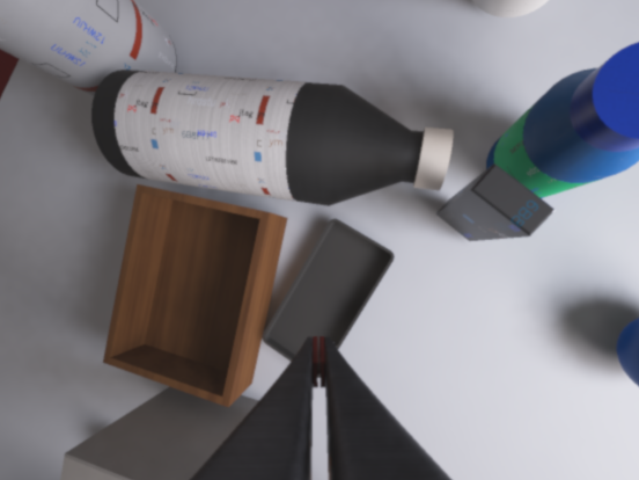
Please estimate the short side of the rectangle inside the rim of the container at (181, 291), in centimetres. 7.8 centimeters.
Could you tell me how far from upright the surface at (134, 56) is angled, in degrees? 0 deg.
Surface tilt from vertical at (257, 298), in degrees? 0 deg.
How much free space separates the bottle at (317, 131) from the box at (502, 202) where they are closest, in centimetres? 0.8 centimeters.
